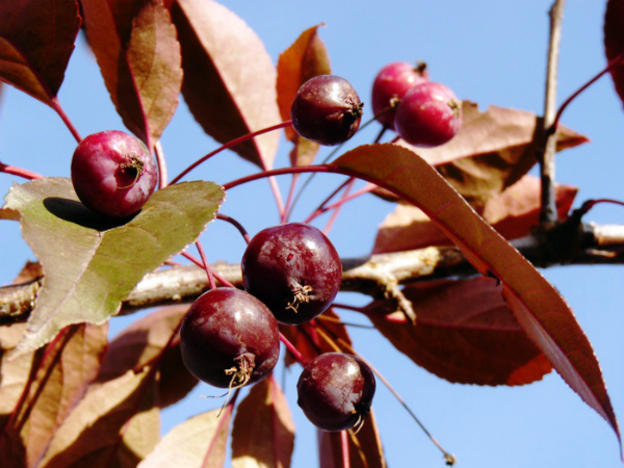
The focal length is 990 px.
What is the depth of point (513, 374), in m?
0.180
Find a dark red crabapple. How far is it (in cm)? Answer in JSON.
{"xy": [292, 271], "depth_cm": 13.4}
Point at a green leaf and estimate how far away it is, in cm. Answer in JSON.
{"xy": [100, 249], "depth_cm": 12.1}
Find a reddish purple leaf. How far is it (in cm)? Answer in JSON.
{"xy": [491, 262], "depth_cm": 14.1}
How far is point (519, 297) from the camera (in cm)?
14.1
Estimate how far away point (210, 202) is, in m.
0.129
